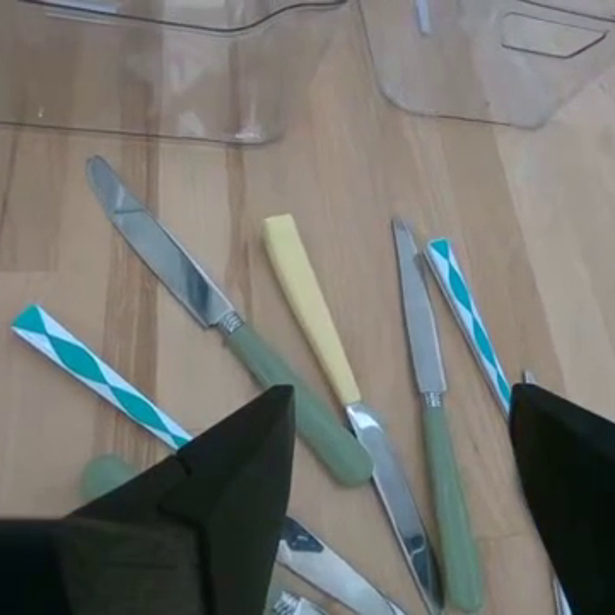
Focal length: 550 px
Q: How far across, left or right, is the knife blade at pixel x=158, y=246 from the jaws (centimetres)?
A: left 10.8 cm
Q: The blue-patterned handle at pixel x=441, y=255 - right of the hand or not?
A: yes
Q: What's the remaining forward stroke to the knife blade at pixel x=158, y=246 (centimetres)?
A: 18.0 cm
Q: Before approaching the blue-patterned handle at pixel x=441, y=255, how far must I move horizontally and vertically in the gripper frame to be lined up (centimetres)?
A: right 4.5 cm, down 2.9 cm
